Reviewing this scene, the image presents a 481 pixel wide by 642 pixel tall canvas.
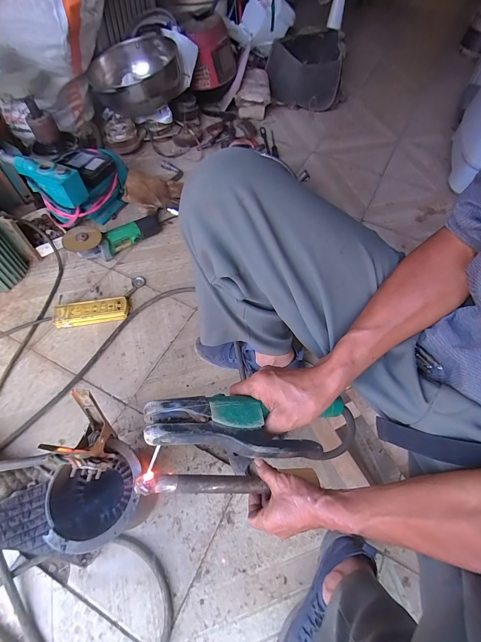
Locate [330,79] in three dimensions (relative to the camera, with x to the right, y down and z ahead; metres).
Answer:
(0.413, -1.109, 1.381)

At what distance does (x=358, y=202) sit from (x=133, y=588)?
1.222 metres

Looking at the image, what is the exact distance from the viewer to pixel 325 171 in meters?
1.181

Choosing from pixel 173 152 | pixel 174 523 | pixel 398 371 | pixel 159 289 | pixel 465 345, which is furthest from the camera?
pixel 173 152

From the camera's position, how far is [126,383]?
706 mm

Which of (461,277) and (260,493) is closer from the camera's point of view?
(461,277)

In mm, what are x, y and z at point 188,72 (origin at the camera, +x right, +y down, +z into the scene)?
(-205, -972, 1176)

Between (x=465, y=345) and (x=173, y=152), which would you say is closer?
(x=465, y=345)

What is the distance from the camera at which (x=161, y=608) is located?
504 mm

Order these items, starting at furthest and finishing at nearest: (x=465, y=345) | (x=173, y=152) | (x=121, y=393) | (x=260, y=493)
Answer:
1. (x=173, y=152)
2. (x=121, y=393)
3. (x=260, y=493)
4. (x=465, y=345)

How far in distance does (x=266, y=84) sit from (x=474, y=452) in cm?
155.3

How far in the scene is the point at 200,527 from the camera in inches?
22.35

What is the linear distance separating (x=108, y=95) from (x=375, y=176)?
0.988 metres

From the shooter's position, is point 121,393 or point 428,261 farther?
point 121,393

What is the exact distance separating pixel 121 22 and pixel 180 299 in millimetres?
1128

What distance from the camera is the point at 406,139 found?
138.7 cm

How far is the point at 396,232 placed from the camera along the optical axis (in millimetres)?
1017

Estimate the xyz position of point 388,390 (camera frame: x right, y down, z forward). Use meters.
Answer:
(0.178, 0.084, 0.362)

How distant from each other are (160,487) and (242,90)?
4.782 feet

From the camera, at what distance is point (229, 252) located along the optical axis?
0.342 m

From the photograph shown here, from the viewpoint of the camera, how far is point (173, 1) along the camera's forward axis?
130.2cm

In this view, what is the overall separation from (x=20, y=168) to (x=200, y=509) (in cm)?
91.9

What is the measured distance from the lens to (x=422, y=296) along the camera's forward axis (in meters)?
0.349
